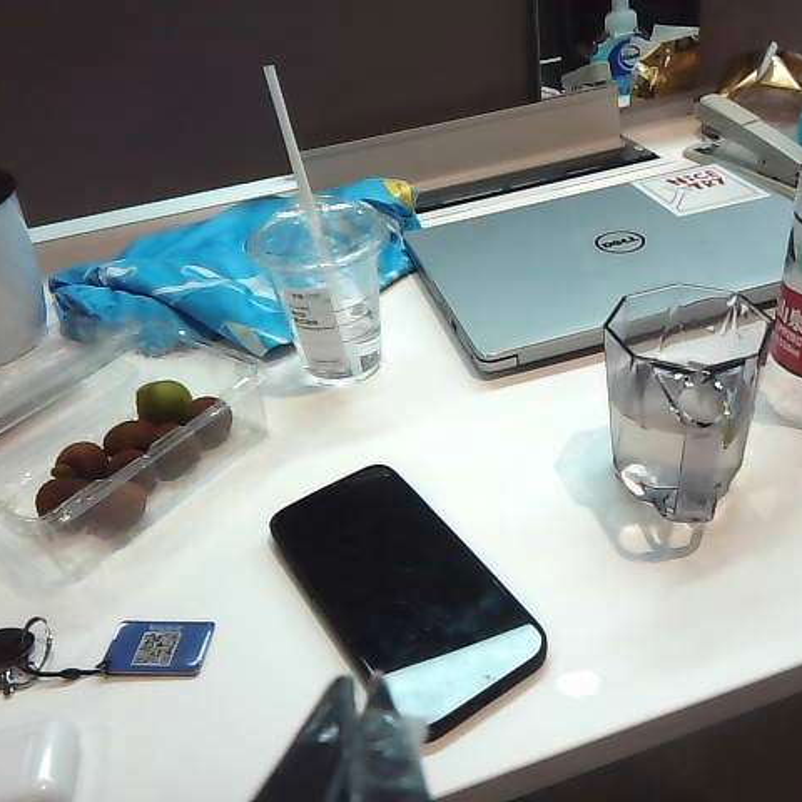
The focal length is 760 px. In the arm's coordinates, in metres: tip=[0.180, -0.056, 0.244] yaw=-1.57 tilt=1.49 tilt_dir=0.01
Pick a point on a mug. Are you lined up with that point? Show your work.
Mug: at (682, 403)
Where the gripper would land, going straight down: below the image
Offset right in the image ≈ 0.107 m
Offset up in the image ≈ 0.235 m
Image right, in the arm's axes = (cos(yaw), sin(yaw)) = (cos(-1.57), sin(-1.57)) = (0.001, -1.000)
Image up, in the arm's axes = (-sin(yaw), cos(yaw)) = (1.000, 0.001)
Move = offset right × image right + offset up × image up = 0.107 × (0.001, -1.000) + 0.235 × (1.000, 0.001) = (0.235, -0.107) m
New position = tip + move = (0.180, -0.056) + (0.235, -0.107) = (0.415, -0.163) m
Length of the move = √(0.235² + (-0.107)²) = 0.258 m
Lined up (within 0.02 m)? 0.258 ≥ 0.02, so no
